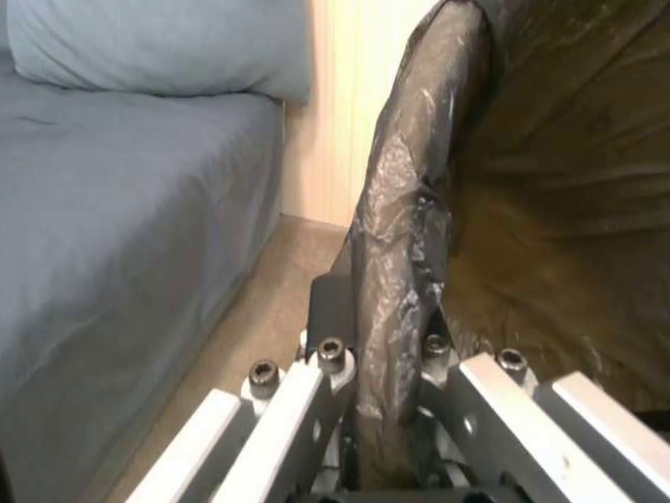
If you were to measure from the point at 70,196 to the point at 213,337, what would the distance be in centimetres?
33.4

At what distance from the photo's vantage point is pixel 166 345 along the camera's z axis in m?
0.49

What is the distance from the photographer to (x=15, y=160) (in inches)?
19.21

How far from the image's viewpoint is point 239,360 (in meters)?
0.67

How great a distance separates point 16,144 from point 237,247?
340 mm

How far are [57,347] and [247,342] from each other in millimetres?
386

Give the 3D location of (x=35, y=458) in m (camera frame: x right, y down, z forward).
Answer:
(-0.278, 0.144, 0.319)

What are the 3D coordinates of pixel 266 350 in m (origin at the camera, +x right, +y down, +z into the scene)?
(-0.136, 0.147, 0.689)

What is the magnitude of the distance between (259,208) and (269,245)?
211mm

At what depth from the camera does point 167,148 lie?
1.763 feet

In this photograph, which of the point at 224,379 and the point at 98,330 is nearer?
the point at 98,330

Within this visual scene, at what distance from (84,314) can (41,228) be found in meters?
0.11

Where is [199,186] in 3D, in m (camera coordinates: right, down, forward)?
(-0.201, -0.072, 0.519)

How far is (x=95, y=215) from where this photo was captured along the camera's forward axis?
41.4cm

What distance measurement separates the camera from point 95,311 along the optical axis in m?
0.37

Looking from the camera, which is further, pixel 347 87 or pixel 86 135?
pixel 347 87

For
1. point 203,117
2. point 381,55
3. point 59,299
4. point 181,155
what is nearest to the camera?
point 59,299

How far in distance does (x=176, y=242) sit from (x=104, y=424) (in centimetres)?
18.4

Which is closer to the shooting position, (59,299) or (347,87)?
(59,299)

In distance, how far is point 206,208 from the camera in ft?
1.75

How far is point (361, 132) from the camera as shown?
2.762 feet

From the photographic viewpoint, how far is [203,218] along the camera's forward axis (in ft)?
1.73

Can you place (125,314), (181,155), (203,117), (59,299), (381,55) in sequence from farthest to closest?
(381,55)
(203,117)
(181,155)
(125,314)
(59,299)
